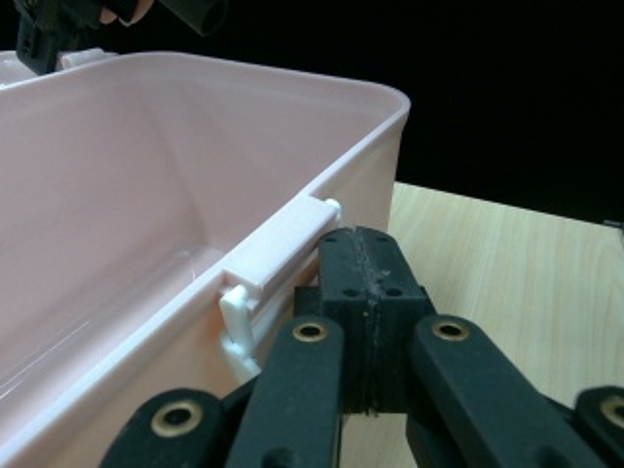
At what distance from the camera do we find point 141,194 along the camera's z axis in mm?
262

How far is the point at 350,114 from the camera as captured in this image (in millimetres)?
192

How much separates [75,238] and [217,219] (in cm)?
8.5

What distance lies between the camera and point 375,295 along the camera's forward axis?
0.248ft

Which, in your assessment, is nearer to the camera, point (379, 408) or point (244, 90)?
point (379, 408)

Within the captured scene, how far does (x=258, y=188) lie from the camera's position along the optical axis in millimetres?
254

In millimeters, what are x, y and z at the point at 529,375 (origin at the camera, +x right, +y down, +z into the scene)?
(112, 73, 214)

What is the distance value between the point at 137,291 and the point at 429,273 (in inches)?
7.29

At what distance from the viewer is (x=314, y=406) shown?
5.2 cm

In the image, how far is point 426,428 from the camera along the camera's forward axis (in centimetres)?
6.8

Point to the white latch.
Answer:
[283, 264]

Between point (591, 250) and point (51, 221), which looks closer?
point (51, 221)

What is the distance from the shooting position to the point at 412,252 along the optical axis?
294 mm

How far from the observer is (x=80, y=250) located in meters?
0.237

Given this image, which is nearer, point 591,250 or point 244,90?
point 244,90

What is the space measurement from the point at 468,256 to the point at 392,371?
23.3 centimetres

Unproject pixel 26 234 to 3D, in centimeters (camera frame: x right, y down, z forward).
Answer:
(-14.1, 0.0, 21.1)

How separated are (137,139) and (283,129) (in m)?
0.090
